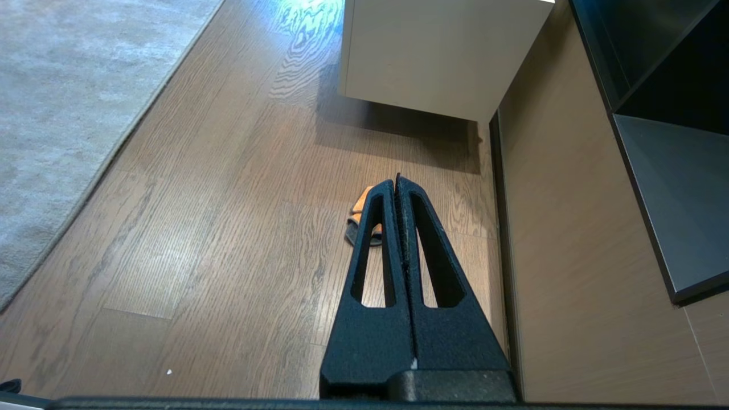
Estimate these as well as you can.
Q1. What depth would a depth sensor at the camera report for the surface at (126,159)?
[A] 1.654 m
[B] 0.837 m
A1. [B]

Q2. Judge whether the surface at (127,84) lies more than 0.4 m away from the camera.
[A] Yes
[B] No
A2. [A]

Q3. quick q: the surface at (495,310) under 2 m from the cam?
[A] Yes
[B] No
A3. [A]

